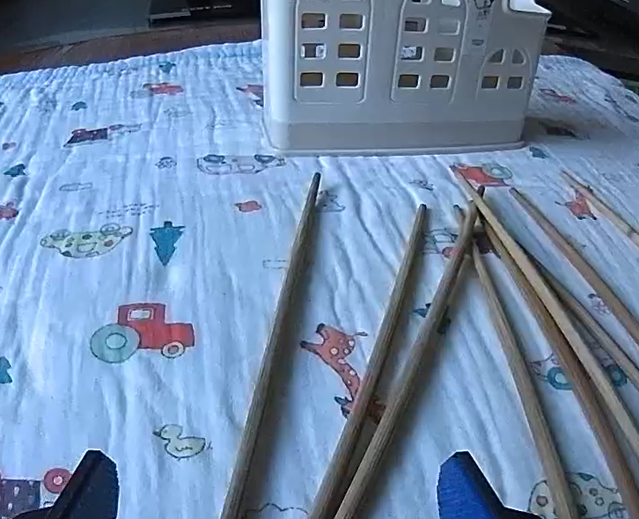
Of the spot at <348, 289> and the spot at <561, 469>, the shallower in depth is the spot at <561, 469>.
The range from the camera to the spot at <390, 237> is 28.4 centimeters.
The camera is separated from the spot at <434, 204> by 31.0 centimeters.
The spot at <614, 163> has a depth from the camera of 39.2 centimeters.
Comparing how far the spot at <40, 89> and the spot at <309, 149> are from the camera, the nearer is the spot at <309, 149>.
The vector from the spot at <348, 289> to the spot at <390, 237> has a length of 4.7 centimeters.
